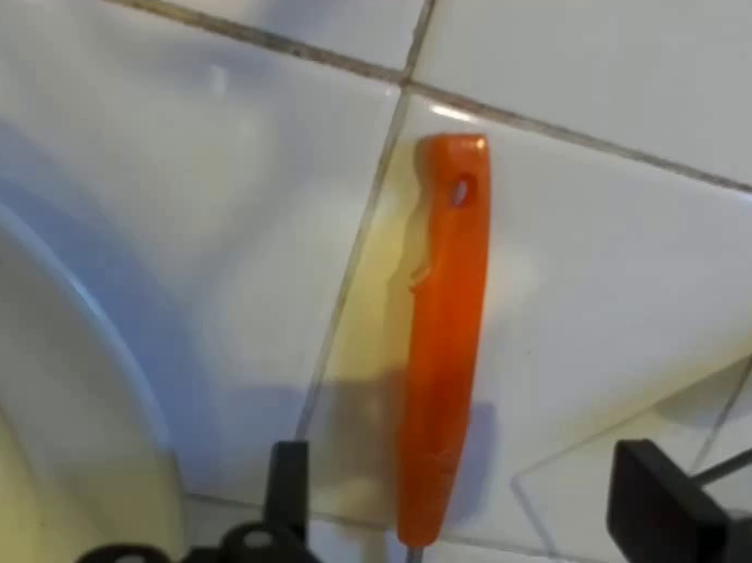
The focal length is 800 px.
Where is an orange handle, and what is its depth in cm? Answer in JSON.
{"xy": [450, 284], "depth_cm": 17.7}
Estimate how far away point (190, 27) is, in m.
0.156
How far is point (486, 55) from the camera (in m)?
0.164
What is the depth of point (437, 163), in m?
0.169
